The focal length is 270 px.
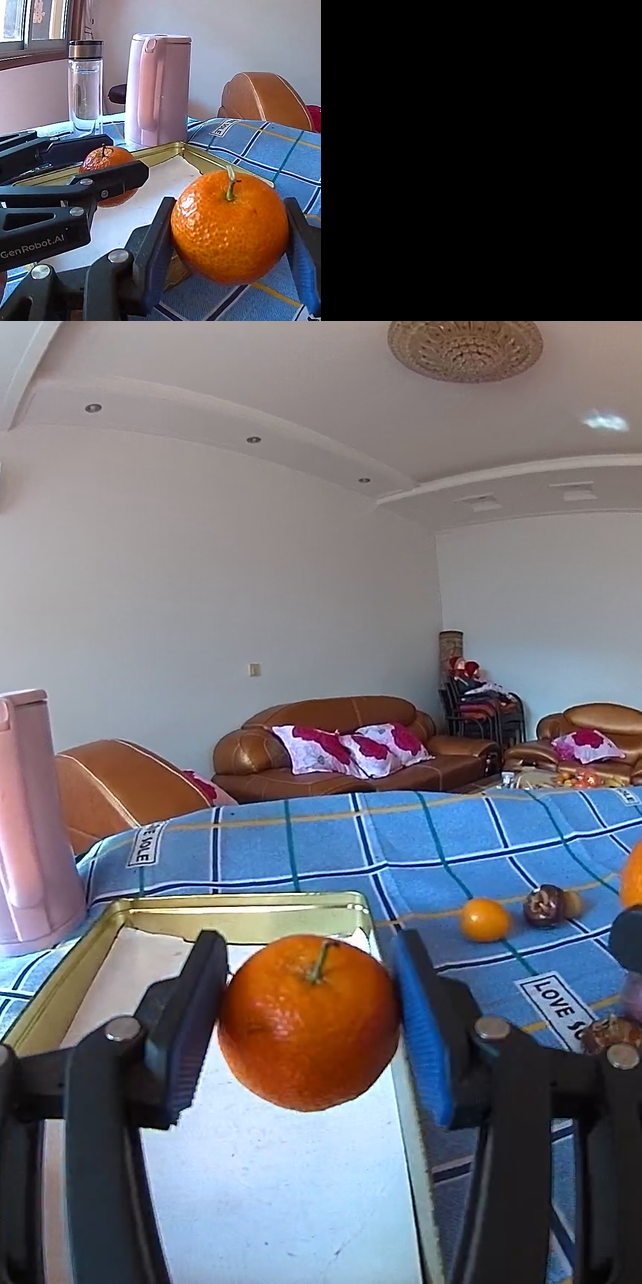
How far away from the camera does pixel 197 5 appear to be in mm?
2231

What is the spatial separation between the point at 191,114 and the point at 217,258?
2.63 meters

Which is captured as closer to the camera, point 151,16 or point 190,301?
point 190,301

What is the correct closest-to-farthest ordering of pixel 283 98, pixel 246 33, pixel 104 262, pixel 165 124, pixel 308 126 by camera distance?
pixel 104 262, pixel 165 124, pixel 308 126, pixel 283 98, pixel 246 33

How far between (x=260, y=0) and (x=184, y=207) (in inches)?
104.55

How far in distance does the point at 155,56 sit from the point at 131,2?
7.683 feet

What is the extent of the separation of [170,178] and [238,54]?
7.511 ft

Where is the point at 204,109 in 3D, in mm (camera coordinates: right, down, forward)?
(433, -503, 2608)

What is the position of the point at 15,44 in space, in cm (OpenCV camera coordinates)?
(-101.5, -71.2, 150.8)

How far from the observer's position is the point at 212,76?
8.113ft

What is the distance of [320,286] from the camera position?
0.06 metres

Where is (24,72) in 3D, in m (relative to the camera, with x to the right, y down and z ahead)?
(-0.902, -0.516, 1.520)

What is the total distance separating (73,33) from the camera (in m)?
2.09

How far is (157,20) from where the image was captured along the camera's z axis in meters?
2.35

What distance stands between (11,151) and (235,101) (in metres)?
1.72

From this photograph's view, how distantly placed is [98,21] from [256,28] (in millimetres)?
1579

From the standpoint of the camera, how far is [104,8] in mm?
2380

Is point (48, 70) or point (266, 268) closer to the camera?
point (266, 268)

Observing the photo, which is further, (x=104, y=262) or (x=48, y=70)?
(x=48, y=70)

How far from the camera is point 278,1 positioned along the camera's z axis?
6.760ft

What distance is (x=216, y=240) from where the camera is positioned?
8.4 cm

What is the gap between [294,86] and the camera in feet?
7.70

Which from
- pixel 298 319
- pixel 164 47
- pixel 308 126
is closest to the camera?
pixel 298 319
